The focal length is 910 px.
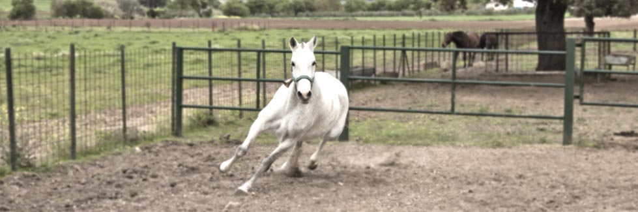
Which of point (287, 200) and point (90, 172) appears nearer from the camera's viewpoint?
point (287, 200)

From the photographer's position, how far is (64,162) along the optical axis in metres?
10.2

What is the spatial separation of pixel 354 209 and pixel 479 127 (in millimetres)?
6233

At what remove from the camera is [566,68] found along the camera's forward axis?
12109 mm

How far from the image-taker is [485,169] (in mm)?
10000

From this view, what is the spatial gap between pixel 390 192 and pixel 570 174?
86.4 inches

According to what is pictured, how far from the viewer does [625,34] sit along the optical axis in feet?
182

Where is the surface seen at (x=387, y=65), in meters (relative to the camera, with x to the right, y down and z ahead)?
(2.04, -1.20, 27.08)

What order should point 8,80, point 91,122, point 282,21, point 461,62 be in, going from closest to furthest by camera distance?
point 8,80
point 91,122
point 461,62
point 282,21

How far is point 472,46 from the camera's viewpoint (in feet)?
98.1

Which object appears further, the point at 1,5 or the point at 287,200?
the point at 1,5

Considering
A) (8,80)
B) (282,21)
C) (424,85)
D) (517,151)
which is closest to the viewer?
(8,80)

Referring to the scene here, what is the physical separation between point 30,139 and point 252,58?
46.0ft

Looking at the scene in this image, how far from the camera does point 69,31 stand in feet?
156

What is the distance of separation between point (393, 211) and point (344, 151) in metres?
3.45

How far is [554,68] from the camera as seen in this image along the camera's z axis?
2477 cm

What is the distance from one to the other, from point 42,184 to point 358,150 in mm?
3974

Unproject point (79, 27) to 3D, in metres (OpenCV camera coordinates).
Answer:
(-14.35, -4.69, 54.53)

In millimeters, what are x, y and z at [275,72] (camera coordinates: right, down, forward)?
(-629, -486, 13289)

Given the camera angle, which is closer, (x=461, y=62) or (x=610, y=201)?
(x=610, y=201)

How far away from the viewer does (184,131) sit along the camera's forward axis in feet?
42.2

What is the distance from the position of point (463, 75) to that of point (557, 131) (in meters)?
12.1

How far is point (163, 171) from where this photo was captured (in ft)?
31.8
